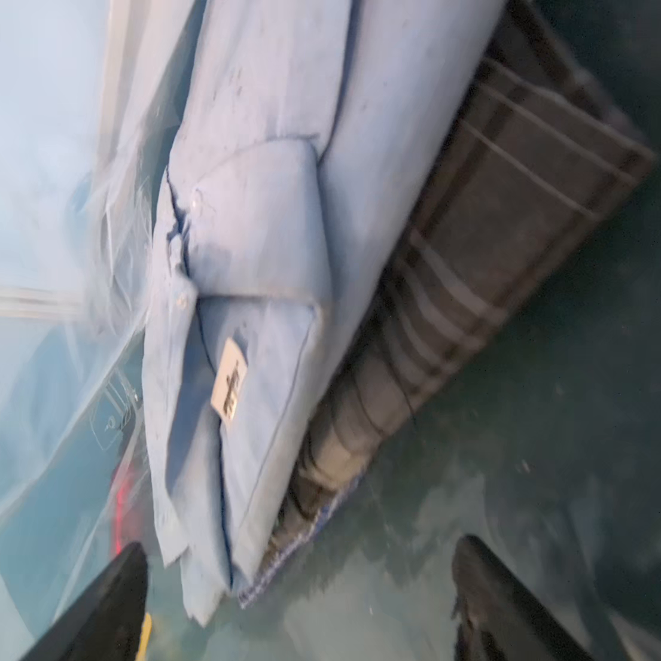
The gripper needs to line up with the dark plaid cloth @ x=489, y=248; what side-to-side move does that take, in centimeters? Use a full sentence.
Taken left-right from the claw, the dark plaid cloth @ x=489, y=248 is located 3.9 centimeters right.
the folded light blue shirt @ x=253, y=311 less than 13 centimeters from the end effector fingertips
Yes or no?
yes
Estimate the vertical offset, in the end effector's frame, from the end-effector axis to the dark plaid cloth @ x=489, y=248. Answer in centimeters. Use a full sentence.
In the end effector's frame, the vertical correction needed to align with the dark plaid cloth @ x=489, y=248 is 6.7 centimeters up.
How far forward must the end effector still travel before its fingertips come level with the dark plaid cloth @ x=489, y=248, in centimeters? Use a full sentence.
The approach-axis offset between the TCP and the dark plaid cloth @ x=489, y=248 is 2.5 centimeters.
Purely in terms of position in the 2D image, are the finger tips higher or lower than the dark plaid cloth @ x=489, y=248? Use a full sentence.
The finger tips are lower in the 2D image.
